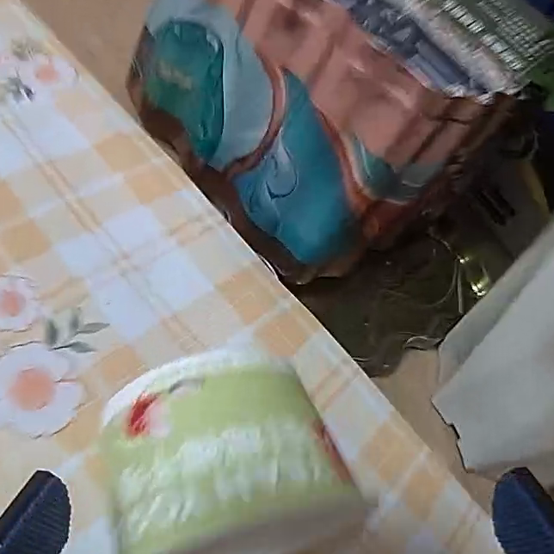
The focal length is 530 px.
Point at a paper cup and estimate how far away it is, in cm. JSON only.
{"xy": [227, 467], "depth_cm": 12.9}
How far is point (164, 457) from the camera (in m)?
0.13
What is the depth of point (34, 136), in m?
0.24
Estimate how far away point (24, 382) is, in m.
0.19
